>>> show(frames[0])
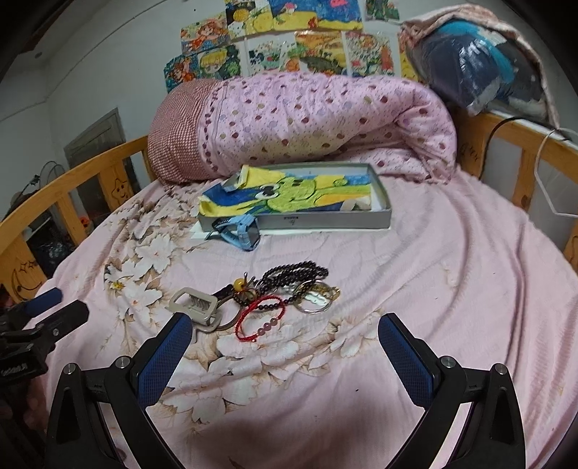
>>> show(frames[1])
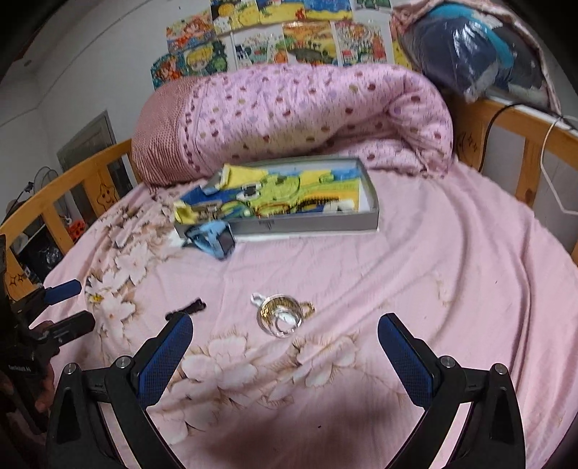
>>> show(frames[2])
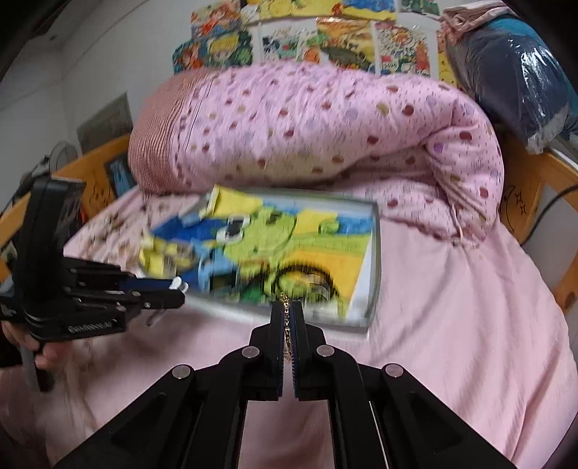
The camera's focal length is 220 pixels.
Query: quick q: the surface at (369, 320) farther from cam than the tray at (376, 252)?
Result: nope
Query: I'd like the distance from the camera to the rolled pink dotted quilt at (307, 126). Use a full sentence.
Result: In this image, the depth of the rolled pink dotted quilt at (307, 126) is roughly 30.9 cm.
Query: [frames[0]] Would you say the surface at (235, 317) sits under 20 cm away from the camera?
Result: nope
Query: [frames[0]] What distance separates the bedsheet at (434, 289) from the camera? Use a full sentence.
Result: Measured from the camera, the bedsheet at (434, 289) is 21.0 cm away.
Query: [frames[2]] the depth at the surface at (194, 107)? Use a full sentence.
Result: In camera coordinates, the surface at (194, 107) has a depth of 41.8 cm.
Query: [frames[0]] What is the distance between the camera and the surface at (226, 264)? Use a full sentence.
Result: From where the picture was taken, the surface at (226, 264) is about 31.9 cm away.
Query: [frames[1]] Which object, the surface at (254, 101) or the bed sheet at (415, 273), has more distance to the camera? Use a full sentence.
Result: Of the surface at (254, 101) and the bed sheet at (415, 273), the more remote from the camera is the surface at (254, 101).
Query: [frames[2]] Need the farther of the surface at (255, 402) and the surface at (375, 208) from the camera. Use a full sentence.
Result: As for the surface at (255, 402) and the surface at (375, 208), the farther away is the surface at (375, 208).
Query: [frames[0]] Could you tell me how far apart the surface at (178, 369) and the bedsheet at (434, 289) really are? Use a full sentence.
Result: The surface at (178, 369) and the bedsheet at (434, 289) sit about 28.8 cm from each other.
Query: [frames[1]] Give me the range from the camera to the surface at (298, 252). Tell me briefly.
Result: The depth of the surface at (298, 252) is 29.3 cm.
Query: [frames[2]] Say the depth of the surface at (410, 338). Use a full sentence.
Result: From the lens, the surface at (410, 338) is about 19.3 cm away.
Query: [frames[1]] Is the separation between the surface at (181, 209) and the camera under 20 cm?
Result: nope
